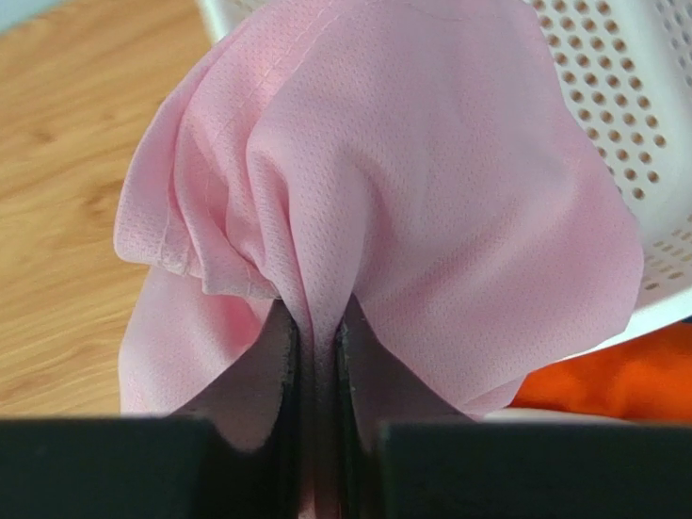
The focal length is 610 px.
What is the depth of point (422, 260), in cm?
13.5
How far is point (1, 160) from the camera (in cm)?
46.3
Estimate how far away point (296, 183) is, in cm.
11.9
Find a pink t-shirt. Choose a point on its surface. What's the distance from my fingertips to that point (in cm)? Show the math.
Where the fingertips would meet: at (325, 292), depth ~ 14.9 cm
Pink t-shirt: at (398, 168), depth ~ 12.6 cm
Forward = object depth - fingertip depth = 12.6 - 14.9 = -2.3 cm
Right of the fingertips ~ 1.5 cm
Down from the fingertips ~ -2.8 cm
Straight-line distance = sqrt(forward**2 + right**2 + down**2) = sqrt((-2.3)**2 + 1.5**2 + (-2.8)**2) = 3.9 cm
